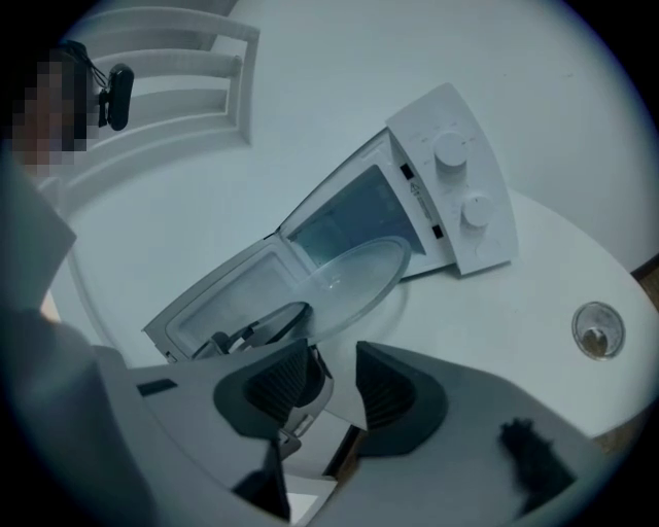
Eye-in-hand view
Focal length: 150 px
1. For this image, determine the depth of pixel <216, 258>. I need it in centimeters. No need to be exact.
49 cm.
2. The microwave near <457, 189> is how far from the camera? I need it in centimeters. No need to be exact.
15 cm.
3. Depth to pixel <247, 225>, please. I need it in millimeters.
600 mm.
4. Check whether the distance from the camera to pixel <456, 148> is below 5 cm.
No.
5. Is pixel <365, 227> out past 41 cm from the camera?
Yes.
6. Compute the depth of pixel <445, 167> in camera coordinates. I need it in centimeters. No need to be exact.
14 cm.
